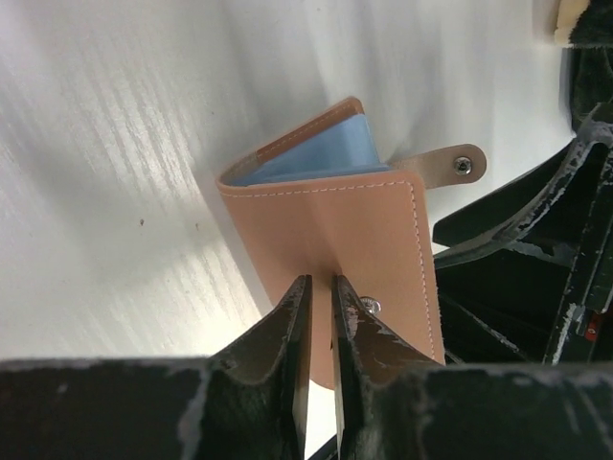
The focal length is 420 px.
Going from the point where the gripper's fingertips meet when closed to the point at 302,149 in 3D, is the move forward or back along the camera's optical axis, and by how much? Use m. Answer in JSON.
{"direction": "forward", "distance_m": 0.025}

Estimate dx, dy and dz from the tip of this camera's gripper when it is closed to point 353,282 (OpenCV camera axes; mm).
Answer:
(11, -1, -6)

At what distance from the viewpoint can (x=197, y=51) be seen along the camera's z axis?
0.146 meters

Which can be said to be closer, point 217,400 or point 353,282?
point 217,400

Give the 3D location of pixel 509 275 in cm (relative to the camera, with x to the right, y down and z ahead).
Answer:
(7.1, 1.6, 14.1)

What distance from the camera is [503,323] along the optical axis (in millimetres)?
148

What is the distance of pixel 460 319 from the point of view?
160mm

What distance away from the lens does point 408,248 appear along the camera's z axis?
0.130 metres

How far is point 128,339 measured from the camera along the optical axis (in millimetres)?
160

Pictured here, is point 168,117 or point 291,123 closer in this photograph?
point 168,117

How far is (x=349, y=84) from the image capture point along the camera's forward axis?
188 mm

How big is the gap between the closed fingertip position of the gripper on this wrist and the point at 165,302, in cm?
6.4

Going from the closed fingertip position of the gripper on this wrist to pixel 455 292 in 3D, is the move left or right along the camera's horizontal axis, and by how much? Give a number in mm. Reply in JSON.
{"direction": "right", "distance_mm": 53}

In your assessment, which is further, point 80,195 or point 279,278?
point 279,278

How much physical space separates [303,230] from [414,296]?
0.142 feet

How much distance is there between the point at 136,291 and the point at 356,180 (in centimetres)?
9.3

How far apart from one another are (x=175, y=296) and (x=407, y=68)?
0.154 metres

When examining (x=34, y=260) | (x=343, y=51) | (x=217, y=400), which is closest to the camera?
(x=217, y=400)

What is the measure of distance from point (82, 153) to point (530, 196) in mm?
180

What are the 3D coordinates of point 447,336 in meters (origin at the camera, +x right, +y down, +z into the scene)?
(0.058, 0.044, 0.167)

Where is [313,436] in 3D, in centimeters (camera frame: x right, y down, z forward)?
(0.4, 12.1, 24.0)

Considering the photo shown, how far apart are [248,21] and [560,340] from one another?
0.503 feet

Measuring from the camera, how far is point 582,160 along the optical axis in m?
0.102

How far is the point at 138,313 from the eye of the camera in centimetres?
16.0

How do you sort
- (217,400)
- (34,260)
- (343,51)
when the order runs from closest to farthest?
1. (217,400)
2. (34,260)
3. (343,51)

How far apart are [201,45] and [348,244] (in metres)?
0.087

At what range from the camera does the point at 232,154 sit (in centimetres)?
16.5
